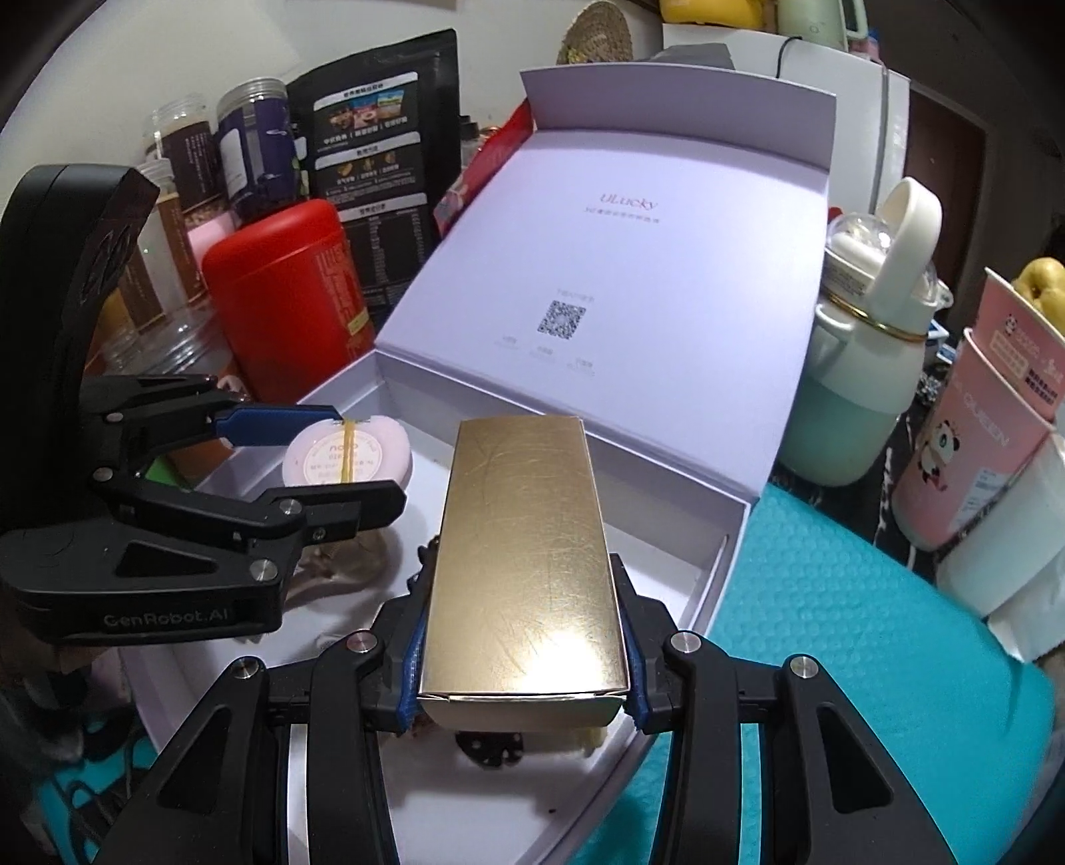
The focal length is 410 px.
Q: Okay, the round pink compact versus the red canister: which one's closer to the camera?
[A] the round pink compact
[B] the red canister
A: A
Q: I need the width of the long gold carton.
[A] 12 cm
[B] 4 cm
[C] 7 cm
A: B
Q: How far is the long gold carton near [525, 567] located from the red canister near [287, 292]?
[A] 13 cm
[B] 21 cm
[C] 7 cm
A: B
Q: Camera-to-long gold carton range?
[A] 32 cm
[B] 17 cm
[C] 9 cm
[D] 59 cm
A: C
